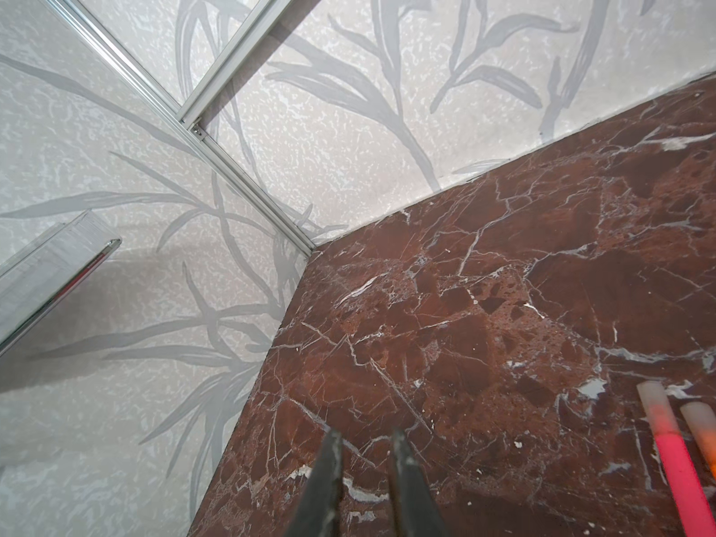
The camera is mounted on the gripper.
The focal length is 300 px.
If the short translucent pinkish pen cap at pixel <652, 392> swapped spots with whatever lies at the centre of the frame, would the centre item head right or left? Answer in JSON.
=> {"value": "right"}
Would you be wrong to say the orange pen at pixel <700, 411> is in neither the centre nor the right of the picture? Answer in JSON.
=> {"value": "yes"}
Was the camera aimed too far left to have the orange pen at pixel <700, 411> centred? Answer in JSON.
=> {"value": "yes"}
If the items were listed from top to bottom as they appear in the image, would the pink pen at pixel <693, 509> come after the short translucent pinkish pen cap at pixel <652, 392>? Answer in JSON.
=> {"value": "yes"}
